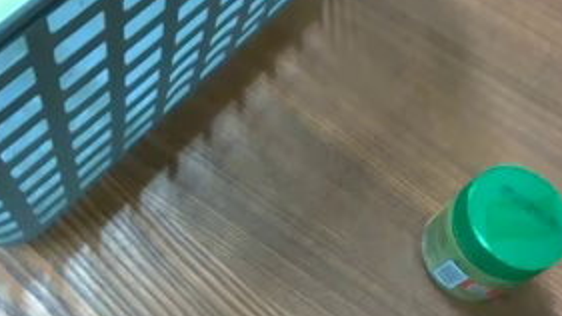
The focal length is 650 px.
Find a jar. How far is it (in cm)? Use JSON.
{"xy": [499, 235], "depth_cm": 37.5}
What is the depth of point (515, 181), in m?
0.393
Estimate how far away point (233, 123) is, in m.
0.483
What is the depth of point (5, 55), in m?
0.217
